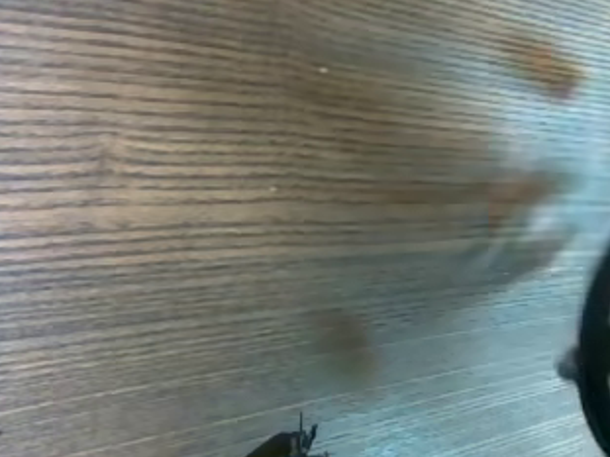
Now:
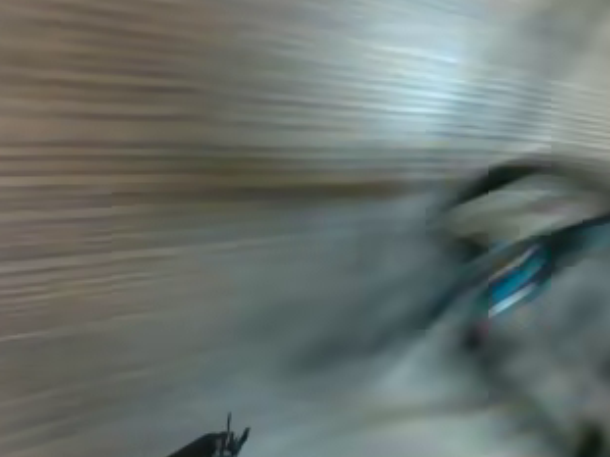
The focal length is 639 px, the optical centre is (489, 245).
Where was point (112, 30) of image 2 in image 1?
[217, 131]
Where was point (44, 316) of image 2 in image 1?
[157, 371]
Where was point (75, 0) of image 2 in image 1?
[188, 110]
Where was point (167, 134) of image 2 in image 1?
[261, 214]
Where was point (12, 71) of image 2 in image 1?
[138, 171]
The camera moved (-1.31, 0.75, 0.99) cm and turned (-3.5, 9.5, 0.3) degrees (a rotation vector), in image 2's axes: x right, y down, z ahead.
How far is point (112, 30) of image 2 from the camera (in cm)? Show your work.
In image 1: (217, 131)
Lens distortion: small
Corrected for the turn = (217, 131) rotated by (3.5, -9.5, -0.3) degrees = (75, 79)
Disparity in y = 79 − 30 = 49 px
Pixels from centre = 79 − 245 = -166 px
Depth = (focal length × move down − pixels from centre × move ahead) ÷ disparity = (639 × 0.75 − (-166) × 0.99) ÷ 49 = (479.25 − (-164.34)) ÷ 49 = 643.59 ÷ 49 = 13.1 cm
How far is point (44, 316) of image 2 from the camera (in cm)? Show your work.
In image 1: (157, 371)
Lens distortion: too large to triangulate
Depth ≈ 13.3 cm
